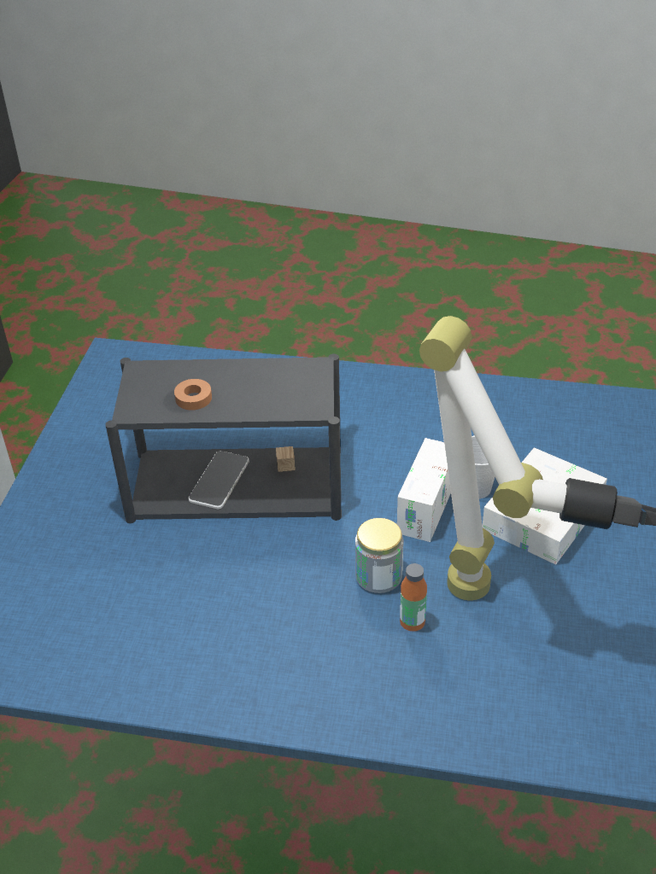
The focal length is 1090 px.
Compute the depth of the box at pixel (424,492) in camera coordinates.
2.03 m
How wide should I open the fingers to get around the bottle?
0.04 m
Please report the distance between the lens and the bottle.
1.85 m
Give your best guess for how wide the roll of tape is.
0.07 m
